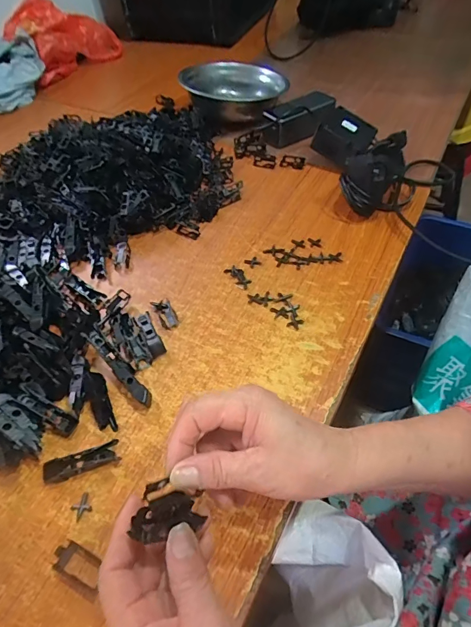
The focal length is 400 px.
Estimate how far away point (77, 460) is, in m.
0.362
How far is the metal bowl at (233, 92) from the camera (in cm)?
80.3
